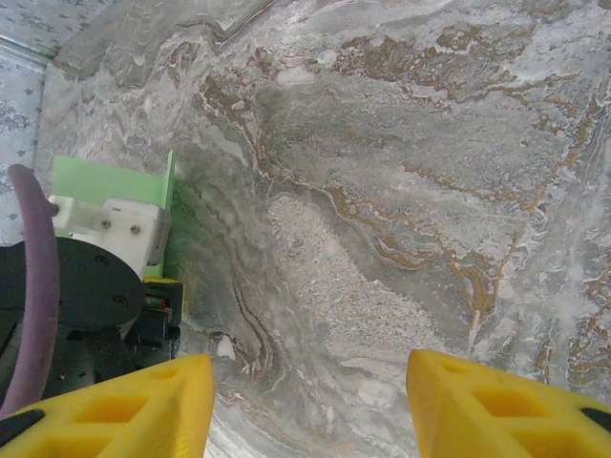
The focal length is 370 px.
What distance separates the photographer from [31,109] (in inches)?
26.66

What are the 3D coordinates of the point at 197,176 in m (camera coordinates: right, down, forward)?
(-0.102, -0.049, 0.347)

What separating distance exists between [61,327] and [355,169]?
0.18m

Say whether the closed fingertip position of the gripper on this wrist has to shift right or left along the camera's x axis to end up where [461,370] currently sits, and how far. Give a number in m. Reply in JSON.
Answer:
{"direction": "right", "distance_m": 0.032}

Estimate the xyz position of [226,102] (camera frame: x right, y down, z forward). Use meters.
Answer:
(-0.071, -0.113, 0.332)

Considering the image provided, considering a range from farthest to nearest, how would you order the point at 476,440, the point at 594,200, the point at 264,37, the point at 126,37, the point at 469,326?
the point at 126,37 → the point at 264,37 → the point at 469,326 → the point at 594,200 → the point at 476,440

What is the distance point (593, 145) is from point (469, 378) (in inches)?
5.89

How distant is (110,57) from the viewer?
1.630 ft

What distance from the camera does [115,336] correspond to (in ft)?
0.51

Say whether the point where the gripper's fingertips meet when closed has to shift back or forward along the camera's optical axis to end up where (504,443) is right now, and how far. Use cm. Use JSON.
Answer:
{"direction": "back", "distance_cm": 3.9}

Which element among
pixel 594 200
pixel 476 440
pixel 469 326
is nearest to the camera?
pixel 476 440

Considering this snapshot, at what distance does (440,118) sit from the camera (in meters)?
0.21

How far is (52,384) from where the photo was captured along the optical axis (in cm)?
14.5

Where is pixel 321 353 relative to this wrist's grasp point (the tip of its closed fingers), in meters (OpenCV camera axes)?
(0.008, 0.046, 0.150)

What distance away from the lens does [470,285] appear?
0.19m

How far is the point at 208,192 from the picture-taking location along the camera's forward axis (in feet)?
1.09

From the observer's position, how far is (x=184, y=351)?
13.02 inches

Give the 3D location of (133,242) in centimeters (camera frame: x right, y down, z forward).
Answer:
(-11.3, 0.9, 24.2)

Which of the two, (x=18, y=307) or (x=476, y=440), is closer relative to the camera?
(x=476, y=440)

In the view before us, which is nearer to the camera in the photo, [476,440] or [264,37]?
[476,440]

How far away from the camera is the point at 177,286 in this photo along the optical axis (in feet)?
0.97

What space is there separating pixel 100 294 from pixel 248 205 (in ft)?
0.51

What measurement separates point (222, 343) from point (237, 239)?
8.4cm

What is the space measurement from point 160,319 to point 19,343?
117 millimetres

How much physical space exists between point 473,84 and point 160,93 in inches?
12.95

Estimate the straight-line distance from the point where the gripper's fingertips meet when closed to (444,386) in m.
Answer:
0.03
